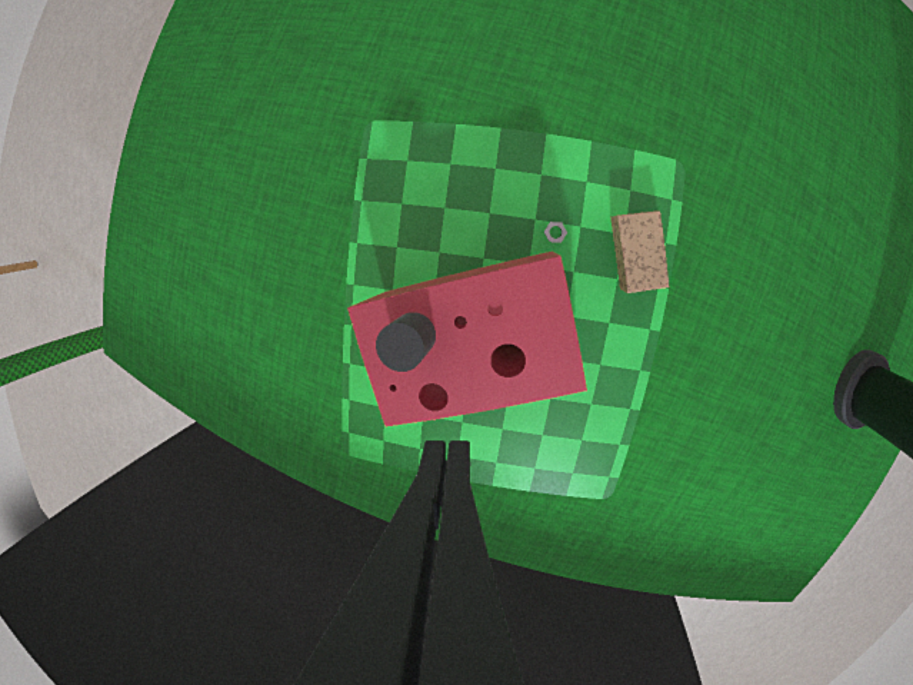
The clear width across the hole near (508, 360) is 2.3 centimeters.
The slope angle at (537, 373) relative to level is 0°.
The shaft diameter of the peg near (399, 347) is 3.0 centimeters.
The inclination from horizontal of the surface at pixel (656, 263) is 0°.
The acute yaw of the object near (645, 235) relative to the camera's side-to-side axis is 79°.
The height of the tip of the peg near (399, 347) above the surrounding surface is 3.3 centimeters.
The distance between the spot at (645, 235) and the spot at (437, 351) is 17.7 centimeters.
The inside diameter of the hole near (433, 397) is 2.1 centimeters.
